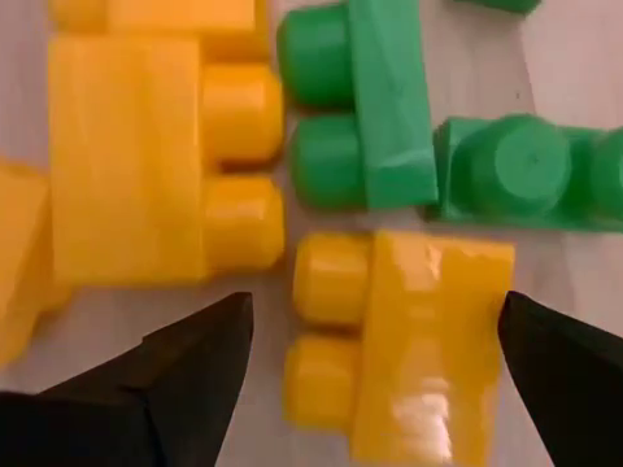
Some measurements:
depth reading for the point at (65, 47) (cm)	11.6
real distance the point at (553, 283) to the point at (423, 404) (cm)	6.9
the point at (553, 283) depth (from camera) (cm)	14.2
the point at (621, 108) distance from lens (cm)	14.1
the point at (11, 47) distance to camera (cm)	14.5
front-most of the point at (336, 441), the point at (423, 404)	point at (423, 404)
